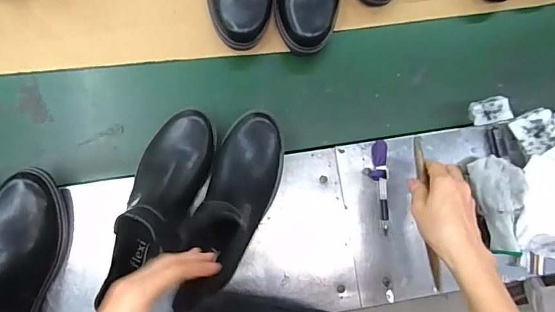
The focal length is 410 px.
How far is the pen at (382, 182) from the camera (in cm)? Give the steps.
Edges: (379, 140), (382, 229)
Physical size across the line of sight ≈ 12.5 cm
Apparent size = √((382 − 379)² + (229 − 140)²) = 89 px
Depth = focal length × physical size / apparent size = 410 × 12.5 / 89 = 57.6 cm
